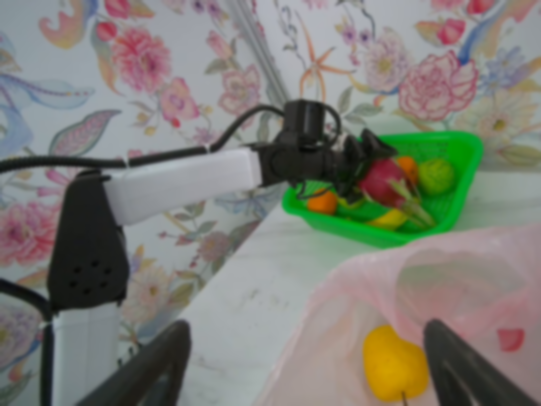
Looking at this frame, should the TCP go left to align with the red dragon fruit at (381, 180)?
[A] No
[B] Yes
A
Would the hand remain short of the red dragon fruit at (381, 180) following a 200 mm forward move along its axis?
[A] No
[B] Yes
B
